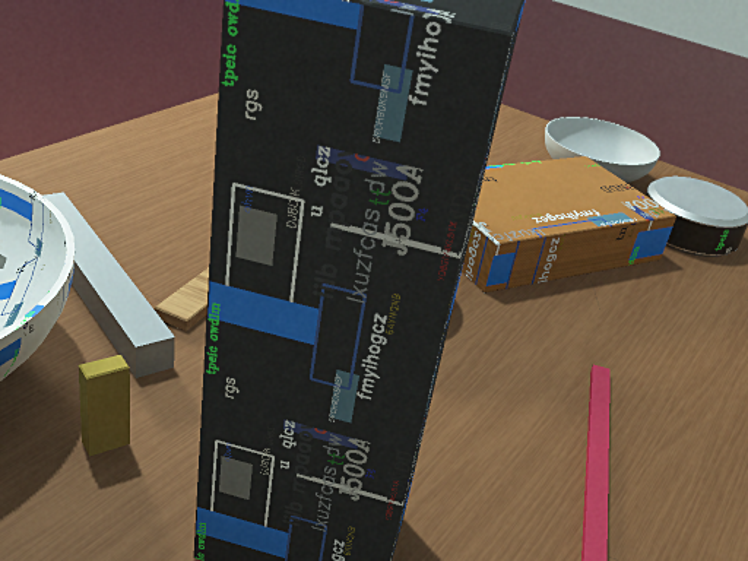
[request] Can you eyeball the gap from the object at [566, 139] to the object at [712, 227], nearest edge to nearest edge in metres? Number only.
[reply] 0.020
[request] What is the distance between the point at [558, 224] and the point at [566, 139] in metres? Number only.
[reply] 0.239
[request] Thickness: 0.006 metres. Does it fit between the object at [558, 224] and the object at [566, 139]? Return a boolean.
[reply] True
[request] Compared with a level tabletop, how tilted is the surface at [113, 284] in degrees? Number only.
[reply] 0
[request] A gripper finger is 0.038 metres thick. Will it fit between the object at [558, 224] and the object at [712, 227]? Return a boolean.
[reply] False
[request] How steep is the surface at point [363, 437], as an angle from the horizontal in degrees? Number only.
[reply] 90
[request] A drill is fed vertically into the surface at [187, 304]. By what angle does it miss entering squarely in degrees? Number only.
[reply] 0
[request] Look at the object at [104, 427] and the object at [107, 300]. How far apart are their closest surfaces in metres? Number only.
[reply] 0.043
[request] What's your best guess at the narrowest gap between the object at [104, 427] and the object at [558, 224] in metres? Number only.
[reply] 0.273
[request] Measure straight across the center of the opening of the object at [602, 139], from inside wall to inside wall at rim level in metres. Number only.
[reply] 0.103
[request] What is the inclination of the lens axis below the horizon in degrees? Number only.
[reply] 32
